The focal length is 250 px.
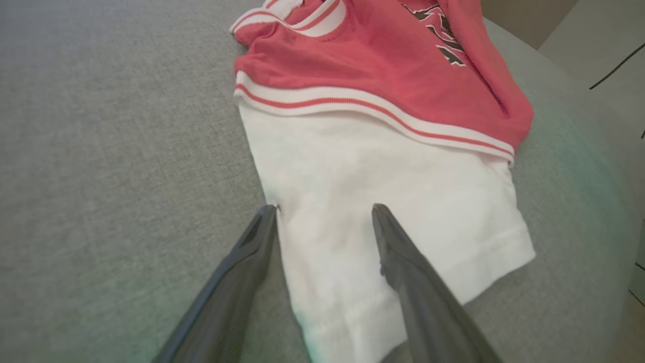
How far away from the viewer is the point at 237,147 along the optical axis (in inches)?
4.48

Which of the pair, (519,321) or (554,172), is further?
(554,172)

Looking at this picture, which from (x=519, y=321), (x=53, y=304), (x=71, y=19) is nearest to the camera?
(x=53, y=304)

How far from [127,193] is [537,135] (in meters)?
0.277

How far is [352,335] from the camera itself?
0.084m

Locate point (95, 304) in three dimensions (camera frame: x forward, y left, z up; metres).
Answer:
(0.074, 0.071, -0.035)

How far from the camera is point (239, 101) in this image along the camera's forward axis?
12.4 cm

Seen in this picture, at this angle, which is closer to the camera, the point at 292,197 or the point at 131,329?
the point at 131,329

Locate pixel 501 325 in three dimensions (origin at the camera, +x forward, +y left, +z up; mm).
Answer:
(108, -81, -60)

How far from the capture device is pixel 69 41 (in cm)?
13.1

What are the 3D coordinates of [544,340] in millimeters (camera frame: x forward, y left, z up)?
(111, -106, -70)

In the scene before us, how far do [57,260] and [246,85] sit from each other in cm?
10.2

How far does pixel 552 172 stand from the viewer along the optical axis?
176mm

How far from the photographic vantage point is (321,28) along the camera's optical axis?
0.176m

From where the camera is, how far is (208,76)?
13.4 cm

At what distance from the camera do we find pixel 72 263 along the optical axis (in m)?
0.077

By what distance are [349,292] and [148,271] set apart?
7.0 cm

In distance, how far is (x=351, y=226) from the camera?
103 mm

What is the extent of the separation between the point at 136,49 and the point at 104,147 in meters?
0.075

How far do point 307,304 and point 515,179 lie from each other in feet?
0.512

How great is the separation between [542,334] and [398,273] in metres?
0.098

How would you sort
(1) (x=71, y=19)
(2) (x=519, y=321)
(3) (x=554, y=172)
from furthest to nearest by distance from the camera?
(3) (x=554, y=172) > (1) (x=71, y=19) > (2) (x=519, y=321)

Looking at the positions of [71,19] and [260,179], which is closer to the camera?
[260,179]
